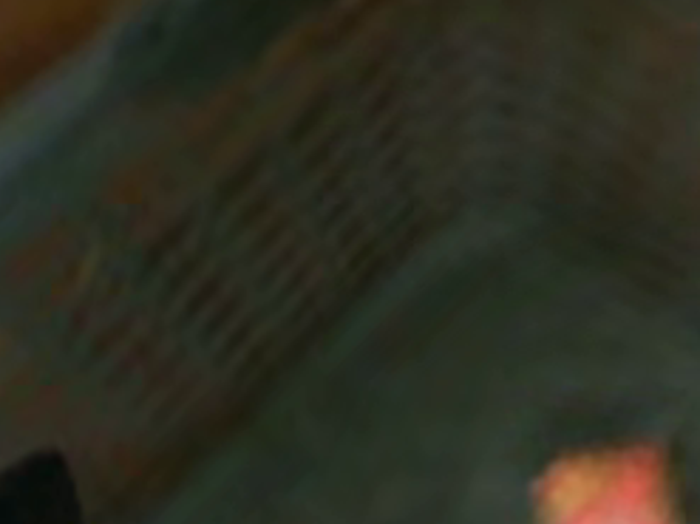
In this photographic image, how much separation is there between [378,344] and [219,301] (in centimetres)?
11.2

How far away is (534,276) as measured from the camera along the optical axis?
0.50 metres

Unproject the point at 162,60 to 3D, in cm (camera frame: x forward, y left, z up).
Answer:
(31.4, 6.0, 6.7)

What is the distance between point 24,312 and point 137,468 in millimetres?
128

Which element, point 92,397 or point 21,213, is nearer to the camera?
point 21,213

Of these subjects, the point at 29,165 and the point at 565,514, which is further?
the point at 565,514

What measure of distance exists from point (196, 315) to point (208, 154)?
0.265ft

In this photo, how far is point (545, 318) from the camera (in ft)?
1.60

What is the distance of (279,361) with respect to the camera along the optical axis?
1.556ft

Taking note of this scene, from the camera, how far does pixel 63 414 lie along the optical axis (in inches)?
15.40

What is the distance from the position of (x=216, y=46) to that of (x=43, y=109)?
2.32 inches

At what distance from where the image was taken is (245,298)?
16.65 inches

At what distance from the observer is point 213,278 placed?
1.316ft

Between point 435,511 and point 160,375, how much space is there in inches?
5.83

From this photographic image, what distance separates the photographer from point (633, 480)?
0.43 m

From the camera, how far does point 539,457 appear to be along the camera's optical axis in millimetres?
459

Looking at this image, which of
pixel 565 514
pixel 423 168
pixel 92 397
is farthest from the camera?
pixel 423 168

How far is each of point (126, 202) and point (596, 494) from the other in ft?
0.81

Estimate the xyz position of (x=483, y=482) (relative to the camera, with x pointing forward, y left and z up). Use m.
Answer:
(0.460, -0.067, -0.108)

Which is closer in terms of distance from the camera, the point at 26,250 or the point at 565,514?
the point at 26,250

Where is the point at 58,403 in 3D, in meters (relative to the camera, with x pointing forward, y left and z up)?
(0.385, 0.109, -0.053)

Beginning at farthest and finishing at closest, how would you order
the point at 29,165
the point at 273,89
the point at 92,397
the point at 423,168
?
the point at 423,168, the point at 92,397, the point at 273,89, the point at 29,165

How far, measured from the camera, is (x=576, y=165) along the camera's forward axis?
1.440 feet
